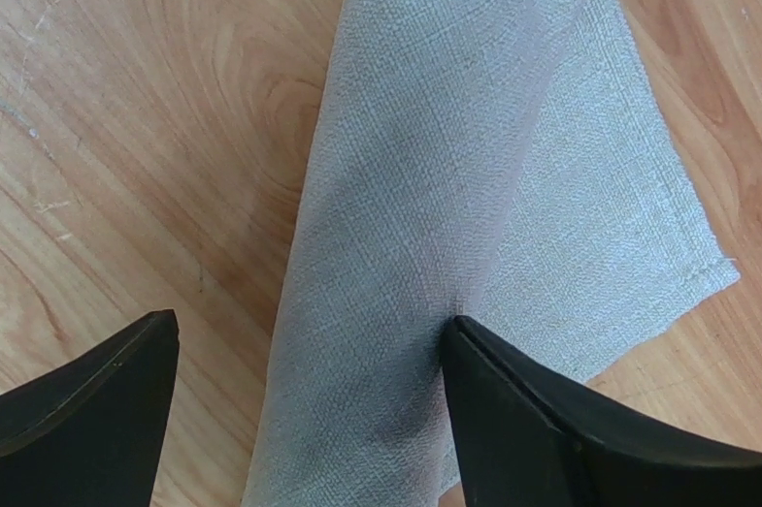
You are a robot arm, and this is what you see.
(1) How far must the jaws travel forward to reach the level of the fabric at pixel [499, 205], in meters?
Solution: 0.028 m.
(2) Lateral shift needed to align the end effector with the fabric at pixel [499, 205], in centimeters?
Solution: Right by 4.8 cm.
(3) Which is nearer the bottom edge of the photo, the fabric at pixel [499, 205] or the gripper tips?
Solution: The gripper tips.
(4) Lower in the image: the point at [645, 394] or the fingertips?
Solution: The point at [645, 394].
